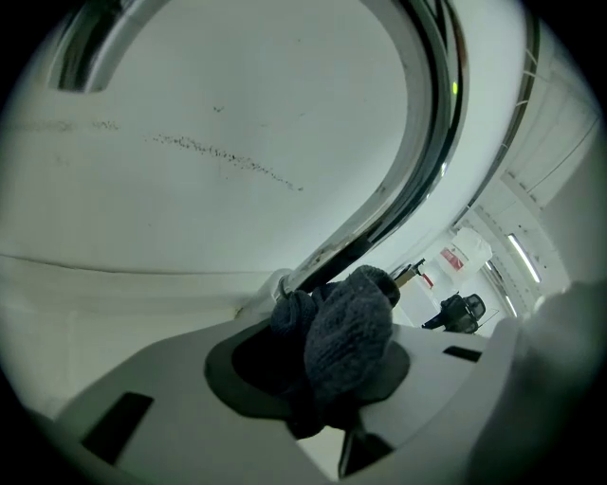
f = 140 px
far object the point at [266, 134] vs the point at [419, 270]:
the point at [419, 270]
distance from camera to the point at [318, 118]:
0.09 meters
the point at [198, 281] z-depth:
0.15 meters
the point at [183, 245] z distance from camera:
0.11 meters
3D dist the point at [318, 118] to the point at [266, 134]:
0.04 meters
the point at [248, 204] distance to camera:
0.12 meters
the point at [306, 158] camera distance:
0.11 meters
